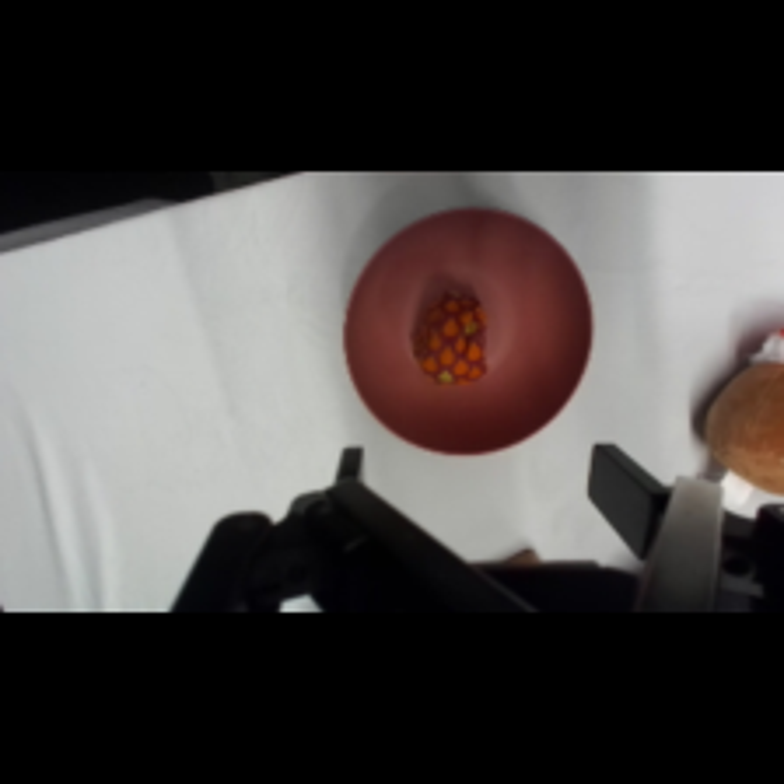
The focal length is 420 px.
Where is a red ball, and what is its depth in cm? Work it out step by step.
Pixel: (453, 337)
Opposite edges: (449, 292), (449, 383)
Size in pixels = 383 - 292 = 91 px
True size ≈ 6.6 cm
Distance = focal length × true size / size in pixels = 420 × 6.6 / 91 = 30.5 cm
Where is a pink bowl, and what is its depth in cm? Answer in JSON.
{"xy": [390, 358], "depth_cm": 34.7}
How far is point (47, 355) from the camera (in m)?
0.37
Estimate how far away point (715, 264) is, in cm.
32.9
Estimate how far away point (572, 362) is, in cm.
30.5
